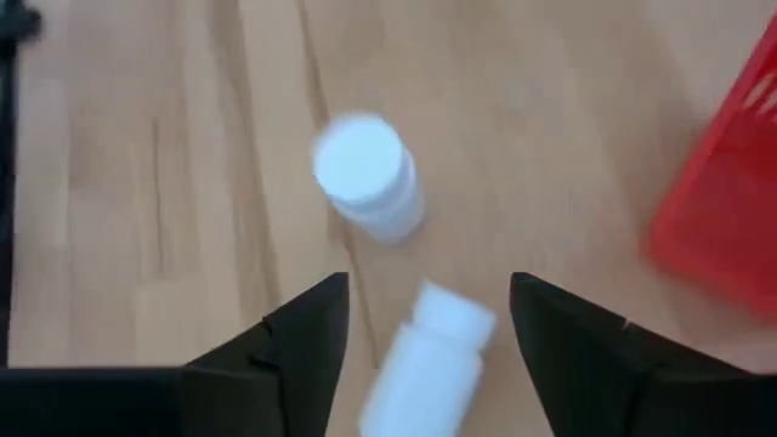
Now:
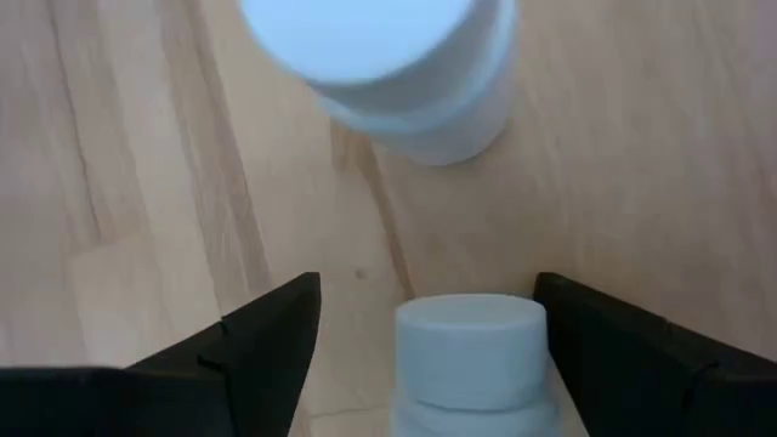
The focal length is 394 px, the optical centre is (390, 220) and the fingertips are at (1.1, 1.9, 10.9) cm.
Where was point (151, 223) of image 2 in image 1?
[202, 265]
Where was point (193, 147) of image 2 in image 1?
[240, 222]
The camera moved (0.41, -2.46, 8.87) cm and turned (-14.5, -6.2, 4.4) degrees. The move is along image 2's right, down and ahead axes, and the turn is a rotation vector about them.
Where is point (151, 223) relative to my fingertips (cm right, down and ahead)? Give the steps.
Same point in image 1: (202, 265)
Lens distortion: small
Without the rotation = (202, 265) rotated by (14.5, 6.2, -4.4) degrees = (252, 177)
Shift in x = 252 - 151 = 101 px
Pixels from centre = 252 - 390 = -138 px
Depth = (focal length * move right - pixels from centre * move ahead) / shift = (394 * 0.41 - (-138) * 8.87) / 101 = (161.54 - (-1224.06)) / 101 = 1385.6 / 101 = 13.7 cm
Right of the camera = (x - centre x) * depth / focal length = (151 - 390) * 13.7 / 394 = -8.3 cm
Down from the camera = (y - centre y) * depth / focal length = (223 - 220) * 13.7 / 394 = 0.1 cm
From the fingertips = (right, down, depth) - fingertips = (-8.3, 0.1, 13.7) - (1.1, 1.9, 10.9) = (-9.4, -1.8, 2.8) cm
Would the fingertips close on that exact spot? no
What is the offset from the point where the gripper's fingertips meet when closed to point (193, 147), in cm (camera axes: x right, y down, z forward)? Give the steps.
Same point in image 1: (240, 222)
Lens distortion: small
Without the rotation = (240, 222) rotated by (14.5, 6.2, -4.4) degrees = (281, 132)
Shift in x = 281 - 193 = 88 px
Pixels from centre = 281 - 390 = -109 px
Depth = (focal length * move right - pixels from centre * move ahead) / shift = (394 * 0.41 - (-109) * 8.87) / 88 = (161.54 - (-966.83)) / 88 = 1128.37 / 88 = 12.8 cm
Right of the camera = (x - centre x) * depth / focal length = (193 - 390) * 12.8 / 394 = -6.4 cm
Down from the camera = (y - centre y) * depth / focal length = (147 - 220) * 12.8 / 394 = -2.4 cm
From the fingertips = (right, down, depth) - fingertips = (-6.4, -2.4, 12.8) - (1.1, 1.9, 10.9) = (-7.5, -4.3, 1.9) cm
Would the fingertips close on that exact spot? no
